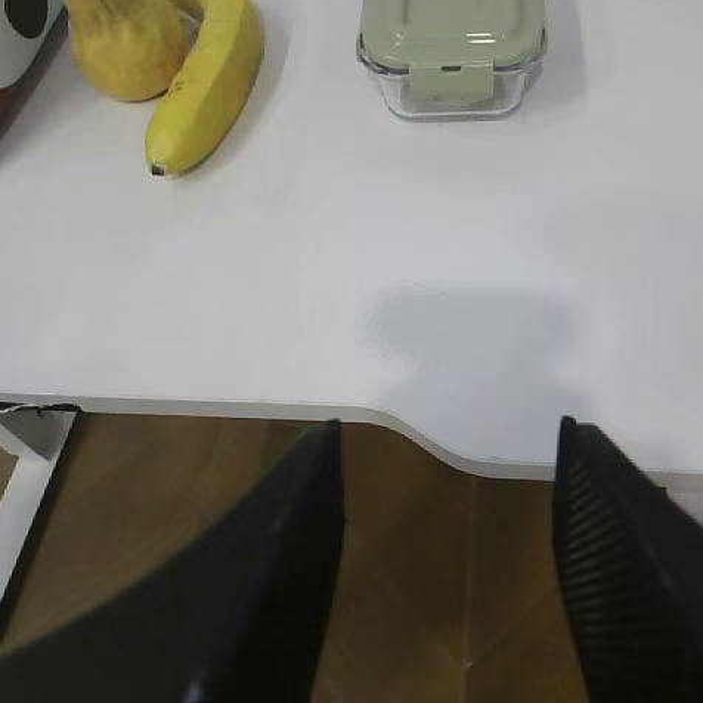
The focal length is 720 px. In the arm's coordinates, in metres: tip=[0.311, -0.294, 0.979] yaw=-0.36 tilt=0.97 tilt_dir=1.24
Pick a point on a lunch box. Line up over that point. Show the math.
Lunch box: pixel (452, 50)
Going straight down, the gripper lands at: (457, 640)
Error right in the image ≈ 0.003 m
Error up in the image ≈ 0.287 m
Image right, in the arm's axes = (cos(yaw), sin(yaw)) = (cos(-0.36), sin(-0.36)) = (0.936, -0.352)
Image up, in the arm's axes = (-sin(yaw), cos(yaw)) = (0.352, 0.936)
Move = error right * image right + error up * image up = 0.003 * (0.936, -0.352) + 0.287 * (0.352, 0.936) = (0.104, 0.268) m
New position = tip + move = (0.311, -0.294) + (0.104, 0.268) = (0.415, -0.026) m
Distance to move = sqrt(0.104^2 + 0.268^2) = 0.287 m
Lined up already (within 0.02 m)? 0.287 >= 0.02, so no
